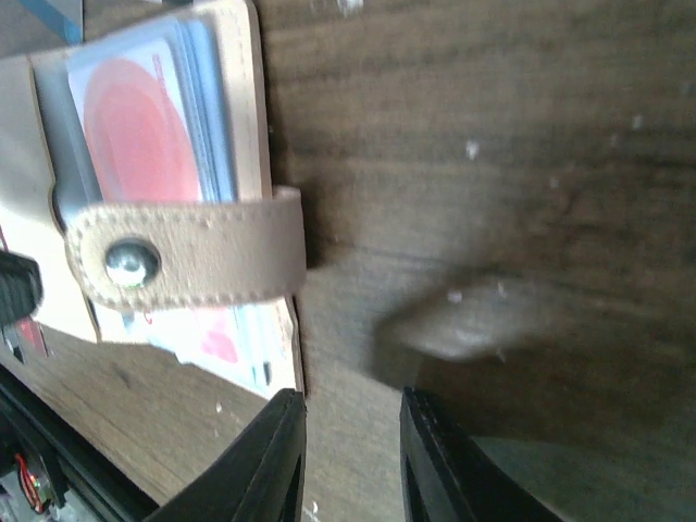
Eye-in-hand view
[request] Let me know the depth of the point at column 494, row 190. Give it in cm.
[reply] 7 cm
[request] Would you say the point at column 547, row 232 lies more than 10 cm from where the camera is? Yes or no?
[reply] No
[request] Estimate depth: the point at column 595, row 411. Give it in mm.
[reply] 72 mm
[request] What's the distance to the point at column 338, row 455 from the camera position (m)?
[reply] 0.12 m
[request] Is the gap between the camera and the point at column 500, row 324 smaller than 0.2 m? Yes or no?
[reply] Yes
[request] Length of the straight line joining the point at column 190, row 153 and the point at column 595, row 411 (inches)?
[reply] 4 in
